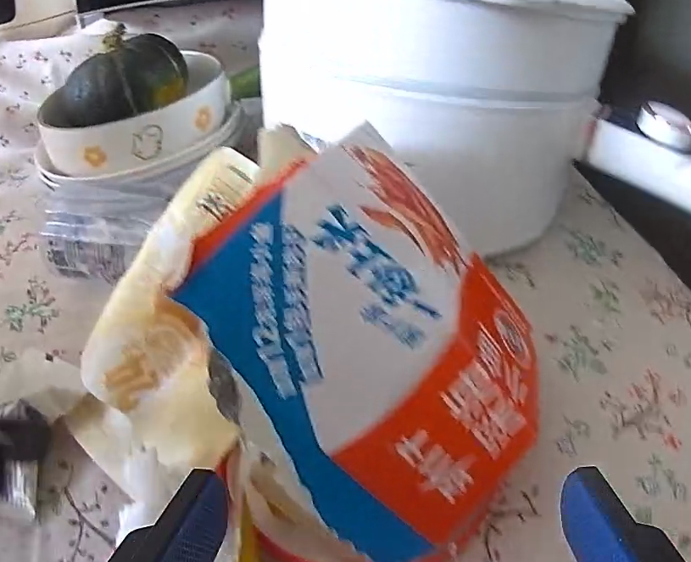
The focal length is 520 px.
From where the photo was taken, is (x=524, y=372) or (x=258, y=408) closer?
(x=258, y=408)

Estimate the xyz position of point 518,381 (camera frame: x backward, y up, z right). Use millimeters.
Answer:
(-177, -35, 62)

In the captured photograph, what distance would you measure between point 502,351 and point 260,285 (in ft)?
0.295

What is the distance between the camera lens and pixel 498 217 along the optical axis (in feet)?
0.971

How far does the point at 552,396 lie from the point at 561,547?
0.084m

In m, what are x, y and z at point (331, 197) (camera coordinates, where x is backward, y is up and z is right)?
(-0.152, 0.025, -0.004)

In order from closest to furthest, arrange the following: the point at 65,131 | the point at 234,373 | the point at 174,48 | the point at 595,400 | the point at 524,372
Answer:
the point at 234,373, the point at 524,372, the point at 595,400, the point at 65,131, the point at 174,48

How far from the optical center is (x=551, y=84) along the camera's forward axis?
0.789 feet

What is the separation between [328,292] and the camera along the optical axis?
14.6 cm

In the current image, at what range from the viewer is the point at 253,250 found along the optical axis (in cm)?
13.8

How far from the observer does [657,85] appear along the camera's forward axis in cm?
49.8

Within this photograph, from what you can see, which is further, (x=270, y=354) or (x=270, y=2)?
(x=270, y=2)

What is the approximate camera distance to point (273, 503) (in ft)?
0.610

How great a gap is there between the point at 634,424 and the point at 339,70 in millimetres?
235

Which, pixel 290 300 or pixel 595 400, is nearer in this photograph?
pixel 290 300

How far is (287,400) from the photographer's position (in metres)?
0.139

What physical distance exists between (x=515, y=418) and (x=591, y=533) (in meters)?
0.086

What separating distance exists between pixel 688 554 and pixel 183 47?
0.555 m

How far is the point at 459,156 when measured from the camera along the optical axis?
0.858ft

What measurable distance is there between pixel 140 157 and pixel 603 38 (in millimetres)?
293

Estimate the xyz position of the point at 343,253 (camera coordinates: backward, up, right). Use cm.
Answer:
(-15.0, 0.8, -0.1)

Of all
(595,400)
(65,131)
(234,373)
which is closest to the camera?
(234,373)

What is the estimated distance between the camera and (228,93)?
1.239 feet
